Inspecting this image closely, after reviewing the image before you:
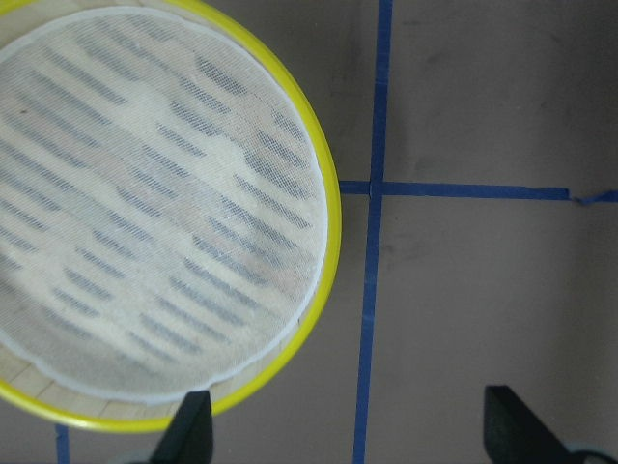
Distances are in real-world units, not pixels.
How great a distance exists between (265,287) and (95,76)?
0.15 m

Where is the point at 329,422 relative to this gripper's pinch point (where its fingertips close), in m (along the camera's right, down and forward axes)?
(0.004, 0.098, 0.209)

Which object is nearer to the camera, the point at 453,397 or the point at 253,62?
the point at 253,62

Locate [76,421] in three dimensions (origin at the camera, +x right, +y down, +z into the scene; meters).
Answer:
(-0.124, 0.100, 0.237)

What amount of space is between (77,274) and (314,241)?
0.450ft

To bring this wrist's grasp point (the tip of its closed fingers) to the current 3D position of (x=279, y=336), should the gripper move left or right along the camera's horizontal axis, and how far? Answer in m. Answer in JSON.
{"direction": "left", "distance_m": 0.030}

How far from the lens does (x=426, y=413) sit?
37.2 cm

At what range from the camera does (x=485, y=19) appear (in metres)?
0.32

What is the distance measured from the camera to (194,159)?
0.25 meters

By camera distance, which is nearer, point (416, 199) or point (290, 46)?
point (290, 46)

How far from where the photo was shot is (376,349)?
1.182 ft

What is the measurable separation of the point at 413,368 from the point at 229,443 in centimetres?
16.3

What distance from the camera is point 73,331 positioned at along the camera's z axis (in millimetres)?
259

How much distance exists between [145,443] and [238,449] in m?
0.07

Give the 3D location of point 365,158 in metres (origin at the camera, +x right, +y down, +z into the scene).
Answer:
(0.041, -0.056, 0.333)

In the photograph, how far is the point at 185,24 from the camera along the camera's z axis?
22.4 centimetres

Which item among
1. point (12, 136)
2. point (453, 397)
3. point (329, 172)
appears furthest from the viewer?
point (453, 397)

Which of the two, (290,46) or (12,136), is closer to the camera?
(12,136)

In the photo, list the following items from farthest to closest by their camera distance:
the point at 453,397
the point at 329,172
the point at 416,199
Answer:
the point at 453,397 > the point at 416,199 > the point at 329,172

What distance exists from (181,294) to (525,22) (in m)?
0.30

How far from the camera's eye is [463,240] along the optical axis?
34.8 centimetres

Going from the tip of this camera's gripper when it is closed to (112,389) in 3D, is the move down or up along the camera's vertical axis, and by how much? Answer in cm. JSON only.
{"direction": "down", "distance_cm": 3.2}

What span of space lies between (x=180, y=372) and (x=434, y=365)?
20.6 centimetres

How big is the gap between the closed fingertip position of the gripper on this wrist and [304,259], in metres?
0.10

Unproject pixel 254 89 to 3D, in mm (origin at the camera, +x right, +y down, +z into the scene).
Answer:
(-29, -75, 232)

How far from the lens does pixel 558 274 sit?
35.6cm

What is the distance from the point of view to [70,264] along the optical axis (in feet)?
0.84
